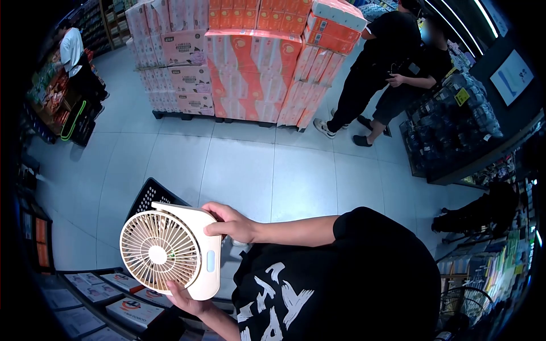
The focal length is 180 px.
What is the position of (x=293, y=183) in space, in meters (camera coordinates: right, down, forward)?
(0.093, 0.100, 1.582)

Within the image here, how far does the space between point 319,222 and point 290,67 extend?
3.348 feet

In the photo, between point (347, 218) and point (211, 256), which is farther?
point (347, 218)

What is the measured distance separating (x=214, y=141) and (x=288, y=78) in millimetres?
892

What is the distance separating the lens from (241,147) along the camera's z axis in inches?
62.64

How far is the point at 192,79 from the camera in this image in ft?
3.566

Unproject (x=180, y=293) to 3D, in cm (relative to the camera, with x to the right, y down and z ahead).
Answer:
(-19.2, 22.8, 22.6)

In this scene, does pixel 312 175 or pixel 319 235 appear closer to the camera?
pixel 319 235

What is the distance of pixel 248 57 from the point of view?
3.001 ft

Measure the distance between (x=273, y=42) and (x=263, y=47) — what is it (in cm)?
7.1

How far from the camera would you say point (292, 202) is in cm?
150.1

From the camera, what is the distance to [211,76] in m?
1.055

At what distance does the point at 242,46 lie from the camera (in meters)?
0.832

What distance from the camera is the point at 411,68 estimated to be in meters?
1.003

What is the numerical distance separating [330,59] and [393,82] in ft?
1.672

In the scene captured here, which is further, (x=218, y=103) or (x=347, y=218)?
(x=218, y=103)

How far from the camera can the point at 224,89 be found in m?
1.176

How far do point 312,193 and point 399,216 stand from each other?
122.7 centimetres

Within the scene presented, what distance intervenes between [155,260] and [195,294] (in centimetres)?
10.2

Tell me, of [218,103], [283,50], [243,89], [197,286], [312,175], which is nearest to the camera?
[197,286]

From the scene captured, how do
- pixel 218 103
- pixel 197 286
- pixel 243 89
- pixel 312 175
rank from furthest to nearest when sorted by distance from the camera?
pixel 312 175
pixel 218 103
pixel 243 89
pixel 197 286

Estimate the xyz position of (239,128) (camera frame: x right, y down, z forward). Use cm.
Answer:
(-44.2, -43.5, 167.6)

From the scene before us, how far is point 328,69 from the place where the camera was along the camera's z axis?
3.209 ft
